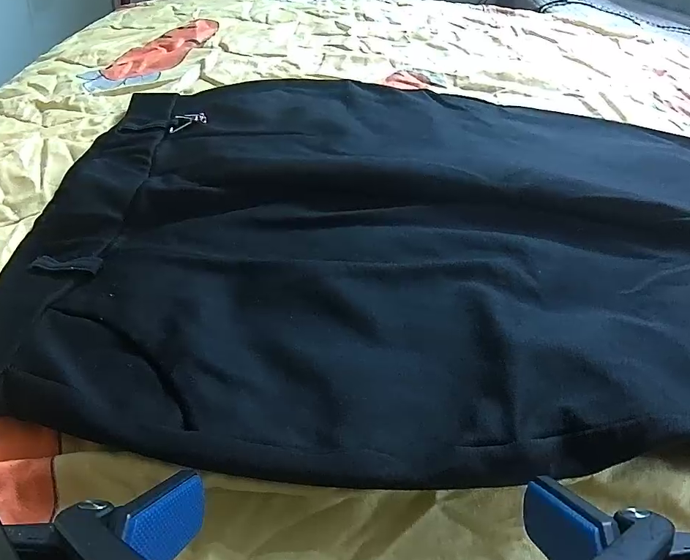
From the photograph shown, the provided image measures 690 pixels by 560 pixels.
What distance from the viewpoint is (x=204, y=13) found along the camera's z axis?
668 mm

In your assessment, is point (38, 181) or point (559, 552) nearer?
point (559, 552)

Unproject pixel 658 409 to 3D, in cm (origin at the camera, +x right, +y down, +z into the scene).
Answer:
(13.2, 5.1, 19.9)

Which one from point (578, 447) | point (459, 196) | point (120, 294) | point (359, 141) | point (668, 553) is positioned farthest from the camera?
point (359, 141)

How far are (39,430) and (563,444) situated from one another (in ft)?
0.681

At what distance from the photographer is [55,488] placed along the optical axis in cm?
17.6

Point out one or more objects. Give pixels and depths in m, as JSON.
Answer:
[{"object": "waistband", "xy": [85, 213], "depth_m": 0.291}]

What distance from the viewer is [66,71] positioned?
19.80 inches

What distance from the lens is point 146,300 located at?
0.242 metres

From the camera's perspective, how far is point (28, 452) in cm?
18.6

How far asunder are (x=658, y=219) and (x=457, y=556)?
9.92 inches

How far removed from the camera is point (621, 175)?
36.4cm

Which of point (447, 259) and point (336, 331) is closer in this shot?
point (336, 331)

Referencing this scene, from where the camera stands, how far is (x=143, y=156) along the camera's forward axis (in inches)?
13.44

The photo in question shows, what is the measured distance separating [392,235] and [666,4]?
1.596 metres

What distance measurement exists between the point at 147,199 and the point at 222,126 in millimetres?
106

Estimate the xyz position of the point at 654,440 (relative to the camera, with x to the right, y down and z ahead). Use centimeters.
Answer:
(11.9, 5.9, 18.0)

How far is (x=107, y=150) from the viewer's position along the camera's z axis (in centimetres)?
35.5
